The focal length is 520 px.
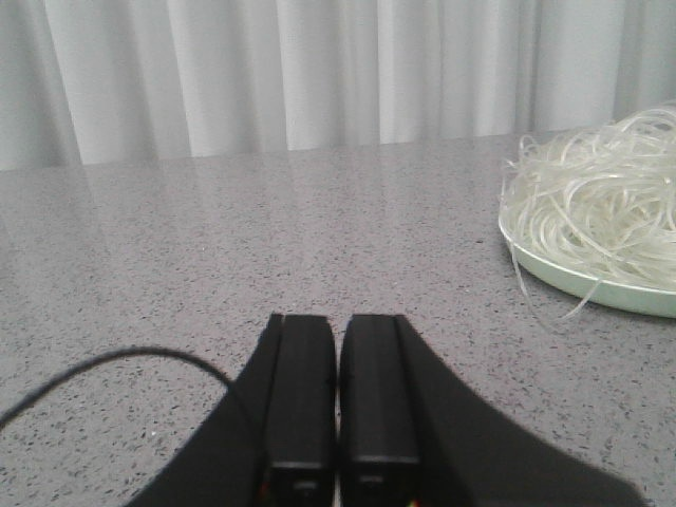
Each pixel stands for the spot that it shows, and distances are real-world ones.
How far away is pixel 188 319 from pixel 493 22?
53.7 cm

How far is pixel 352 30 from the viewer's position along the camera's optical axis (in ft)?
2.303

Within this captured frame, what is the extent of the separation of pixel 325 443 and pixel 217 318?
25.3 cm

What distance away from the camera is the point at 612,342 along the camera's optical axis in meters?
0.259

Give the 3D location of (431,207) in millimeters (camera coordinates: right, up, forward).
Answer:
(83, 20, 464)

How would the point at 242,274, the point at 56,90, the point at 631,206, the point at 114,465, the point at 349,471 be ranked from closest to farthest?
1. the point at 349,471
2. the point at 114,465
3. the point at 631,206
4. the point at 242,274
5. the point at 56,90

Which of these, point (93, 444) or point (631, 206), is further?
point (631, 206)

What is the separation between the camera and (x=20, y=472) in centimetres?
21.6

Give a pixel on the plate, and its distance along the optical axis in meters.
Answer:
(635, 299), 0.268 meters

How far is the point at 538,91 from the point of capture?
0.719 m

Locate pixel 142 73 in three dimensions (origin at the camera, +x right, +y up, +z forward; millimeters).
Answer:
(-268, 214, 711)

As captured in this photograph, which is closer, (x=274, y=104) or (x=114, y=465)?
(x=114, y=465)

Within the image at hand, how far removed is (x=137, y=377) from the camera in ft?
0.880

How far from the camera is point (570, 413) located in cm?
21.9

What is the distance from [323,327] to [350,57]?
66.0 centimetres

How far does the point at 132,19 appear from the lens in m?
0.683

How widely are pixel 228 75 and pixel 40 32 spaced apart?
0.844 ft

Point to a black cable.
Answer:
(102, 358)

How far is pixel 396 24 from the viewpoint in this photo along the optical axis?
663 mm
